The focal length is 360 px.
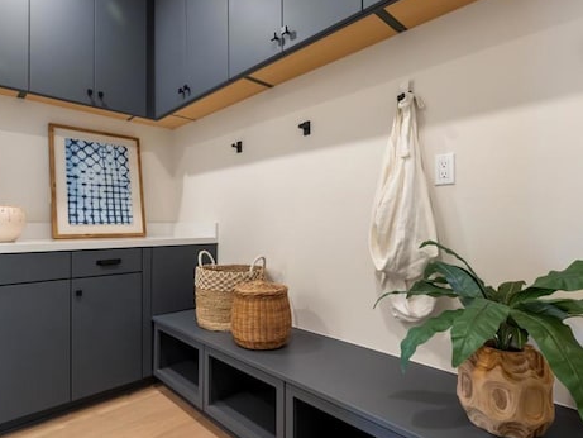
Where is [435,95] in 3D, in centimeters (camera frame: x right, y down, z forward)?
(56, -49, 148)

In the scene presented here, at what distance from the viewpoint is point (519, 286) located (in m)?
1.11

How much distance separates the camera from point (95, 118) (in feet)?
7.84

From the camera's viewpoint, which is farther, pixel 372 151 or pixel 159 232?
pixel 159 232

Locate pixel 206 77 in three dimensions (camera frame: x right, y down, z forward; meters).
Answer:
(-0.49, -0.80, 1.97)

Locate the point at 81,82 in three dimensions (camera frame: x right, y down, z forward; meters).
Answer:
(-1.28, -0.83, 2.04)

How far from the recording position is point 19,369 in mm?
1600

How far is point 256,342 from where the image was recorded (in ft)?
5.21

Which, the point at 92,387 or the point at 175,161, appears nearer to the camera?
the point at 92,387

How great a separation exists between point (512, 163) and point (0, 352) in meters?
2.28

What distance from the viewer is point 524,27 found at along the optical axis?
4.22 feet

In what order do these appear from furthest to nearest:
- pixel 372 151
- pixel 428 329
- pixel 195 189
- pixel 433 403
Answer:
pixel 195 189, pixel 372 151, pixel 433 403, pixel 428 329

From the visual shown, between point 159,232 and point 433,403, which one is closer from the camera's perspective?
point 433,403

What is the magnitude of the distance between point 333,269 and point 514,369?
885 millimetres

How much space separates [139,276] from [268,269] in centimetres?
77

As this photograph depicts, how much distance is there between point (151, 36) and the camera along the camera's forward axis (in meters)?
2.38

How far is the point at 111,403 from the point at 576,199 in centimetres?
229

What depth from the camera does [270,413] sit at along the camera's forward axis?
166cm

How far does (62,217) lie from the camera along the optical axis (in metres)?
2.17

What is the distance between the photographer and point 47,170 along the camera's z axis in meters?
2.17

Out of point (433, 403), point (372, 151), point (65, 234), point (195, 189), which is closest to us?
point (433, 403)

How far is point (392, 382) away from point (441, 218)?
0.64 m

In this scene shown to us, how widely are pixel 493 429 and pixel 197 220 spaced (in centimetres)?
209
